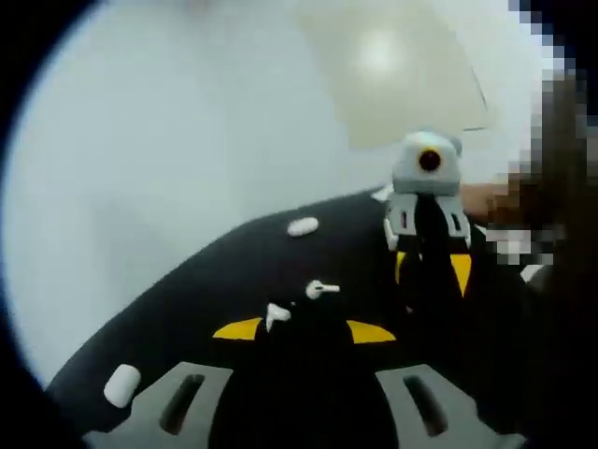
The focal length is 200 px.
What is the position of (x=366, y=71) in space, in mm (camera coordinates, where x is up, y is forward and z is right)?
(532, 480, 203)

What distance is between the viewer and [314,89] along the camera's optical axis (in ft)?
1.803

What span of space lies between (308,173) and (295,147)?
104mm

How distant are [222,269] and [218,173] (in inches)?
18.70

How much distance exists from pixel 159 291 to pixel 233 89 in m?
0.745

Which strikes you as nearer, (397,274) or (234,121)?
(397,274)

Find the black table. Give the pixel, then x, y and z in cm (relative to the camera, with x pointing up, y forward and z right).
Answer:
(188, 291), at (-10.8, 29.9, -21.1)

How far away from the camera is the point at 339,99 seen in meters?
0.547

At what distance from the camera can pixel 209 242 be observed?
2.016ft

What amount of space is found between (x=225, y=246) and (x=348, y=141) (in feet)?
1.653

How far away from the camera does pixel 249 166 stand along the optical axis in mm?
715

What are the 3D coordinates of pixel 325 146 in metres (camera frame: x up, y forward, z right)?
(0.284, 0.622, 0.066)

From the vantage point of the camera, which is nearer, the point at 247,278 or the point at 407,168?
the point at 407,168

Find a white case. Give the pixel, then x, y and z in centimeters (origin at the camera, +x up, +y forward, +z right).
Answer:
(301, 225), at (1.0, 39.2, -0.9)

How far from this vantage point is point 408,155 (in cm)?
16.1

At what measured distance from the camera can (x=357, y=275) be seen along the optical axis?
0.666 ft

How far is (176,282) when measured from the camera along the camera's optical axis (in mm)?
367

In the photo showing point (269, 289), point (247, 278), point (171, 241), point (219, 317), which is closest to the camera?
point (219, 317)

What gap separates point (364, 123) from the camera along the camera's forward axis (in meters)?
0.561
